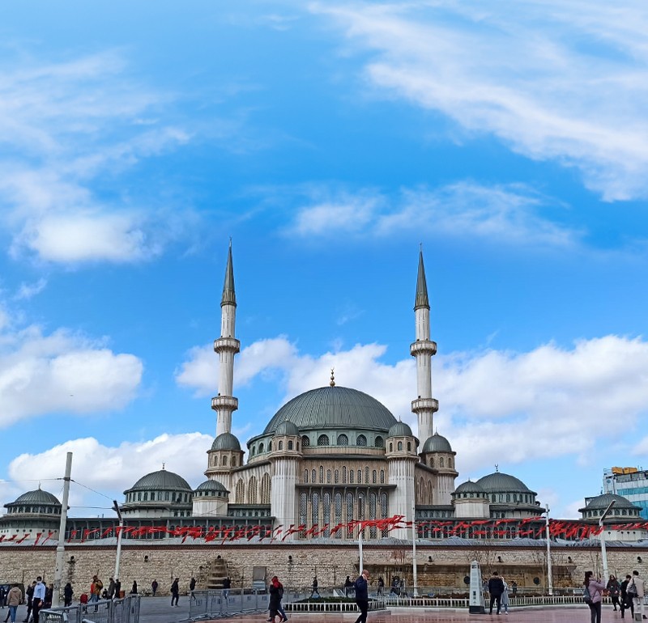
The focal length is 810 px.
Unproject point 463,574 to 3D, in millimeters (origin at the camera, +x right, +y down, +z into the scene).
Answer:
(10924, 20613, 63562)

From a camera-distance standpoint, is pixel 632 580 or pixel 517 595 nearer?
pixel 632 580

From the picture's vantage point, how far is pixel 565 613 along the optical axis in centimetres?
3372

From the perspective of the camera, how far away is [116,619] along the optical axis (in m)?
21.2

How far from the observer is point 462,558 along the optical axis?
210 ft

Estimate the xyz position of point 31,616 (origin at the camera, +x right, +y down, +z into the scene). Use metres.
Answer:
(-10.57, 11.07, 29.42)

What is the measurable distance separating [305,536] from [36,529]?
26.3m

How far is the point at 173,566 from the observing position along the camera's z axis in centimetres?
6116

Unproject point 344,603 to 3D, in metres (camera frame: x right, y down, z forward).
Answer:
(0.90, 12.67, 35.28)

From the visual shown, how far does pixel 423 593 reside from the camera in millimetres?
52312

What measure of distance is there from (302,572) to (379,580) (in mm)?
6007

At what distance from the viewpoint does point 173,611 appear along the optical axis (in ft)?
122

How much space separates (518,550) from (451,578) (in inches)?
270

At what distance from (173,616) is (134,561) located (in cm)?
3094

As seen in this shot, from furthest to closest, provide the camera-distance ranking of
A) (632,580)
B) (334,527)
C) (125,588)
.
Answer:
(334,527), (125,588), (632,580)

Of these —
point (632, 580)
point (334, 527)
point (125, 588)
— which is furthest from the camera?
point (334, 527)

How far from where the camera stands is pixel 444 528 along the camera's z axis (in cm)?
7675

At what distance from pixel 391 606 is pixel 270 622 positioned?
1560 centimetres

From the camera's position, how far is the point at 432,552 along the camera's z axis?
211 ft

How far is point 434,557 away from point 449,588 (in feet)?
35.1

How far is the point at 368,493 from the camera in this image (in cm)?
7988

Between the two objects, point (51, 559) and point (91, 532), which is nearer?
point (51, 559)
